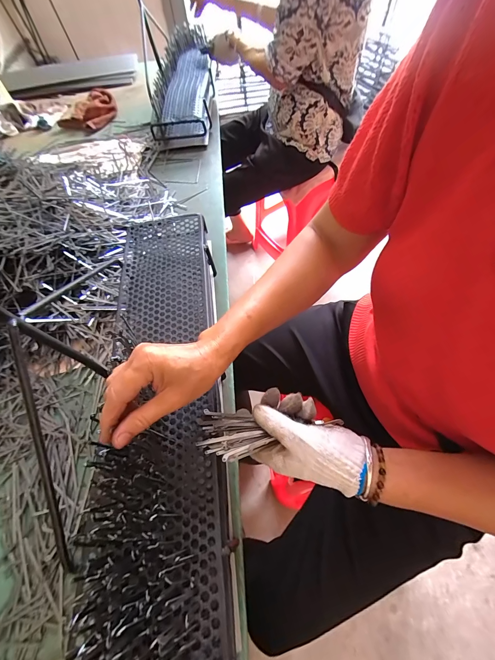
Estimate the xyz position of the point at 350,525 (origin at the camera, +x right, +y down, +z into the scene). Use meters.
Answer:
(0.158, 0.298, 0.428)

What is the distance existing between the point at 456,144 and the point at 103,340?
20.92 inches

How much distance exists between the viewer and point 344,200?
29.8cm

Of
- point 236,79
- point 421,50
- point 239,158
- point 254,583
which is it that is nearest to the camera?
point 421,50

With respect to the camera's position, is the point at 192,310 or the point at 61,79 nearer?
the point at 192,310

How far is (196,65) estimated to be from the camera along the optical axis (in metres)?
0.96

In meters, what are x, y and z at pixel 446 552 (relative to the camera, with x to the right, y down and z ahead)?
(0.278, 0.311, 0.392)

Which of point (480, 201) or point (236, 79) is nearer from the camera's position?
point (480, 201)

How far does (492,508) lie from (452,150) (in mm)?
294

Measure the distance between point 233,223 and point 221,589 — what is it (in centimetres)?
136.2

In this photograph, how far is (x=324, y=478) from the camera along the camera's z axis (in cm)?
27.3

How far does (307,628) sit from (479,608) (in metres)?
0.70

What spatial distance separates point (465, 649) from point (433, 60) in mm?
1176

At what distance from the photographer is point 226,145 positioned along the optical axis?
41.10 inches

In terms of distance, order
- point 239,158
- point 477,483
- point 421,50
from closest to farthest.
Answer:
point 421,50 → point 477,483 → point 239,158

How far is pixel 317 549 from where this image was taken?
416 millimetres

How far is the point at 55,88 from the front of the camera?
3.799 feet

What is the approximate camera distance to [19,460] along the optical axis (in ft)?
1.38

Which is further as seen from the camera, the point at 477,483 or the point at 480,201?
the point at 477,483

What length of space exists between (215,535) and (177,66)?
1.29 meters

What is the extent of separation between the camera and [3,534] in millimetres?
376

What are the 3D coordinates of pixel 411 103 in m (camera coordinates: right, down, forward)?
(0.123, -0.171, 0.212)

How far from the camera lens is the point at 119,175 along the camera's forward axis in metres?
0.75
